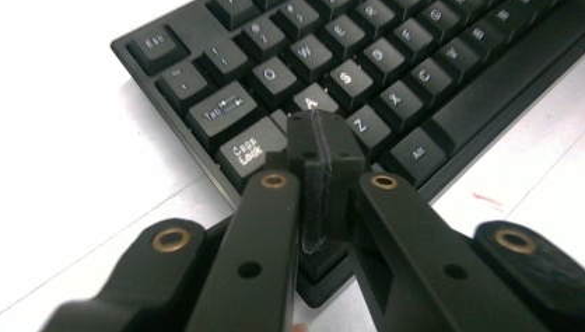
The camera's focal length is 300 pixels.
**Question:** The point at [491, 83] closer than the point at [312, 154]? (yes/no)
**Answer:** no

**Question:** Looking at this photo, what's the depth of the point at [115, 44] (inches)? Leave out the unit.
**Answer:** 4.7

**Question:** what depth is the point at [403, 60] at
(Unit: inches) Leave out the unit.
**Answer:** 5.0

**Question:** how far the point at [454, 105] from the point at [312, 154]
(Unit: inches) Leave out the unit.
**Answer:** 3.1

